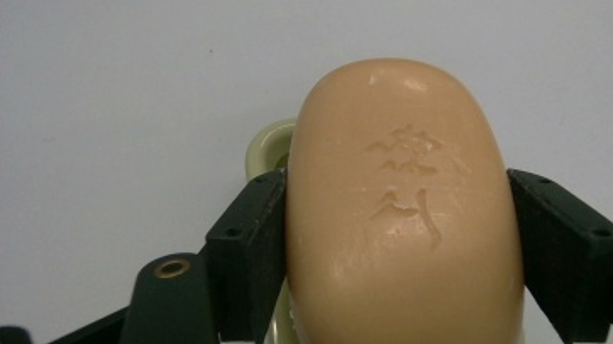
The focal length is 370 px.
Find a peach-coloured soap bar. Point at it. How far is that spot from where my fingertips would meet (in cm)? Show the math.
Where the fingertips would meet: pixel (390, 199), depth ≈ 11.4 cm
Peach-coloured soap bar: pixel (405, 248), depth ≈ 7.3 cm
Ahead = object depth − fingertip depth = 7.3 − 11.4 = -4.1 cm
Right of the fingertips ≈ 0.0 cm
Down from the fingertips ≈ 0.7 cm
Distance = √(ahead² + right² + down²) = √((-4.1)² + 0.0² + 0.7²) = 4.2 cm
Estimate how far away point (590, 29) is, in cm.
24.4
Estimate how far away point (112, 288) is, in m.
0.155
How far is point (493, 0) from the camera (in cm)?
25.5
